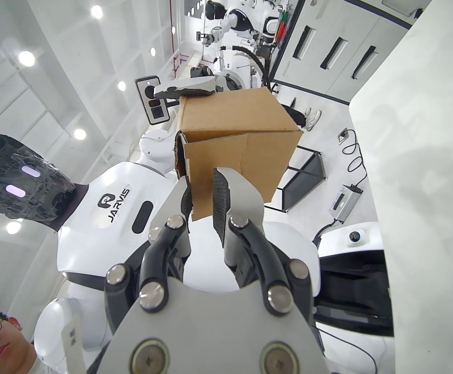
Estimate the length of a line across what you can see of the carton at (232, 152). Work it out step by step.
Actual span ≈ 9.1 cm
Endpoints: (175, 160), (296, 145)
Span in the image = sqrt((296 - 175)^2 + (160 - 145)^2) = 122 px
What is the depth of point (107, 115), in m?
4.240
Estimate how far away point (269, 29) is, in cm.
184.6
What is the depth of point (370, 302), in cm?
62.9
